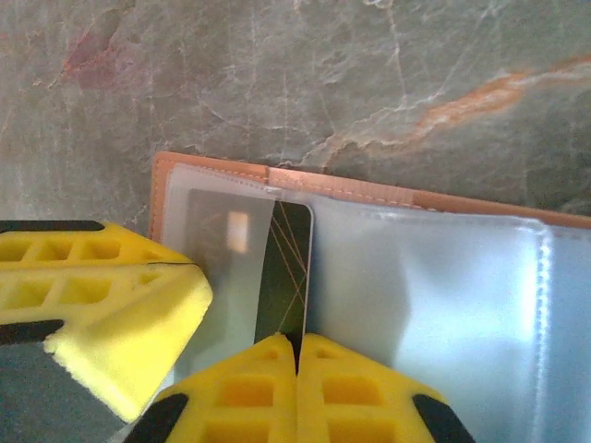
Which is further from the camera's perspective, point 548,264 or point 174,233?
point 174,233

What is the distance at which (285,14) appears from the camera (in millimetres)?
97

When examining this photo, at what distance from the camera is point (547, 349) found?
6.1 centimetres

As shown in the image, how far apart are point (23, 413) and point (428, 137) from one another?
0.11 metres

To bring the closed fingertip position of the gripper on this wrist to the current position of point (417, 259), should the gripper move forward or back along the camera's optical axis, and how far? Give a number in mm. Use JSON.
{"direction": "back", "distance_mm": 20}

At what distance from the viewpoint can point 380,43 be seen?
8.1cm

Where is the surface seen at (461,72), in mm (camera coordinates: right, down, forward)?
(32, -29, 71)

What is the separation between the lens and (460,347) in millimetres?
69

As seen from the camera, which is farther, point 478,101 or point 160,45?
point 160,45

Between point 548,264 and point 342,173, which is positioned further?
point 342,173

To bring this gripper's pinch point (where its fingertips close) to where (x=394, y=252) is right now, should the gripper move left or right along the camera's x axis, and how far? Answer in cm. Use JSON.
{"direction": "right", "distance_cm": 2.0}

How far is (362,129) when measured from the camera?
86 mm

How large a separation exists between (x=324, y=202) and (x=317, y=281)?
1.9cm

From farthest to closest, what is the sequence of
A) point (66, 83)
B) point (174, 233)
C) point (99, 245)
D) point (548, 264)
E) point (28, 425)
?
1. point (66, 83)
2. point (174, 233)
3. point (99, 245)
4. point (28, 425)
5. point (548, 264)

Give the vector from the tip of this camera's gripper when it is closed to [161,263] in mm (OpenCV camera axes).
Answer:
(-39, -22, 8)

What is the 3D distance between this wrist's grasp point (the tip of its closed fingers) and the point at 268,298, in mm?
17

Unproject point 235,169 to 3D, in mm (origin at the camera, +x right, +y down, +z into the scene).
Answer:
(-20, -15, 112)

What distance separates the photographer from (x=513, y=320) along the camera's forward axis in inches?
2.49

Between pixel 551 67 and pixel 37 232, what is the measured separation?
133 mm

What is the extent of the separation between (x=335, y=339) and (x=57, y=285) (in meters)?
0.07

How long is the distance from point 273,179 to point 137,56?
0.09 meters

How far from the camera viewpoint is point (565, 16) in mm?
61

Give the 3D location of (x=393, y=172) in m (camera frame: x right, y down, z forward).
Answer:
(0.021, -0.010, 0.082)

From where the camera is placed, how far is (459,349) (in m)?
0.07

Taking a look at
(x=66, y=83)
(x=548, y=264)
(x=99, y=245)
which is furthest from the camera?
(x=66, y=83)

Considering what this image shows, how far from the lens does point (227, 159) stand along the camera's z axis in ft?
0.38
